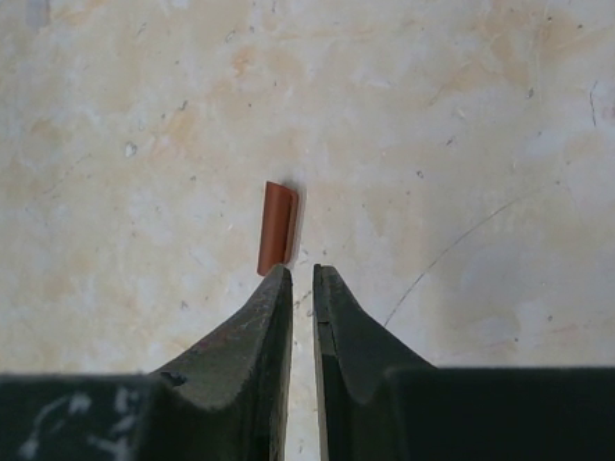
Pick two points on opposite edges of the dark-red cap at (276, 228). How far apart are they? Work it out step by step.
Real span ≈ 1.7 cm
Opposite edges: (261, 227), (298, 230)
Span in pixels = √((298 − 261)² + (230 − 227)²) = 37 px
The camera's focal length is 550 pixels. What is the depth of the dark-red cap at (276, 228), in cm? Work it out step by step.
Distance from the camera = focal length × real span / span in pixels = 550 × 1.7 / 37 = 25.3 cm
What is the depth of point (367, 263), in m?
0.228
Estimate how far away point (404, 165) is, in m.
0.220
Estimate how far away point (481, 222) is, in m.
0.206
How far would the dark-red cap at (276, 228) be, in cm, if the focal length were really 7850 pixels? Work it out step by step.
Distance from the camera = focal length × real span / span in pixels = 7850 × 1.7 / 37 = 360.7 cm
